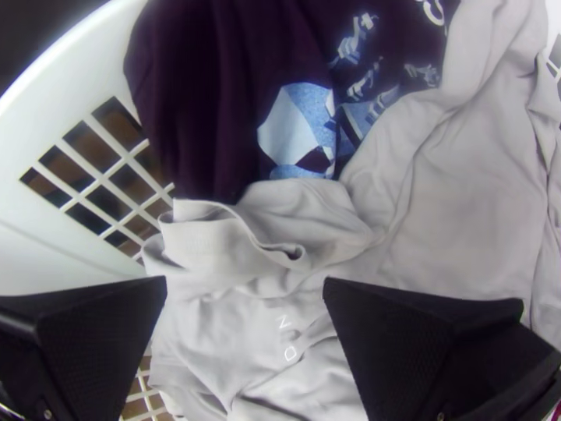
Which is further into the scene, the dark shirt near [201, 102] or the grey shirt near [472, 186]?
the grey shirt
Which is further into the scene, the spot at [239, 143] or the spot at [294, 329]?
the spot at [294, 329]
Which is further into the scene, the spot at [212, 342] or the spot at [329, 17]?
the spot at [212, 342]
Which is further into the scene, the spot at [273, 181] or the spot at [274, 41]?
the spot at [273, 181]
Determine whether the spot at [17, 252] is located at a distance greater than 6.8 cm from the camera. True or false?
true
Distance, the spot at [294, 329] to the dark shirt near [201, 102] in cm? A rough figure will do.
approximately 15 cm
How far are the spot at [239, 143] and the grey shirt near [472, 186] from each other in cm? A rough figure will do.
approximately 21 cm
